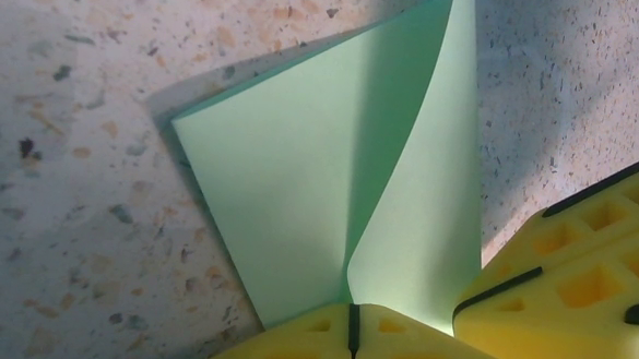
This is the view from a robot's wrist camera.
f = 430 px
Input: How far up or down in the gripper frame must the TCP shift to be aligned with the paper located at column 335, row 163?
Output: 3.5 cm up
Input: What distance is the paper from the camera at?
Output: 8.6 cm
Input: How far do I shift left or right to line up with the paper?
Output: 0.4 cm left
